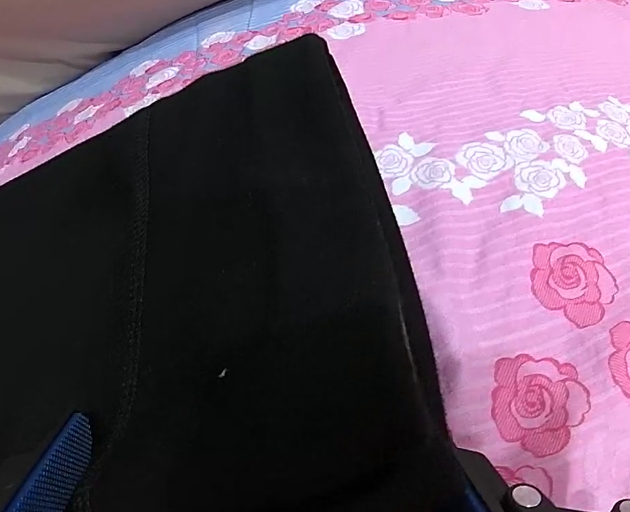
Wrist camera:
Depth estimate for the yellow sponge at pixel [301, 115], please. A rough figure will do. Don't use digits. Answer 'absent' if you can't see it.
absent
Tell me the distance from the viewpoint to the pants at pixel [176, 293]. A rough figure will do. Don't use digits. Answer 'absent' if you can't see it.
one hundred eight millimetres
